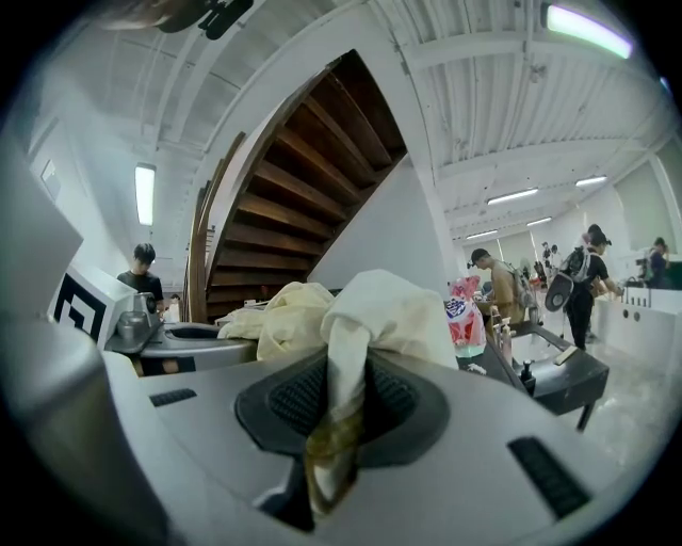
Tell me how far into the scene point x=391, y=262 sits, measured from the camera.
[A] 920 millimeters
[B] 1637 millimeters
B
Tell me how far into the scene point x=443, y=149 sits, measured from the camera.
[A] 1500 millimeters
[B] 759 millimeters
A
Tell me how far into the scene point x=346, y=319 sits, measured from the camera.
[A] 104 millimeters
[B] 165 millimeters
A
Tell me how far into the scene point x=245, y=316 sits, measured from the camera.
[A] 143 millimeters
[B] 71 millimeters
A
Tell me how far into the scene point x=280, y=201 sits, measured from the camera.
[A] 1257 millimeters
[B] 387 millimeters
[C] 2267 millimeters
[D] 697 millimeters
A
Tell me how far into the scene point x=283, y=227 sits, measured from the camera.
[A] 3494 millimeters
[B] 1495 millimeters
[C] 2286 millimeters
B
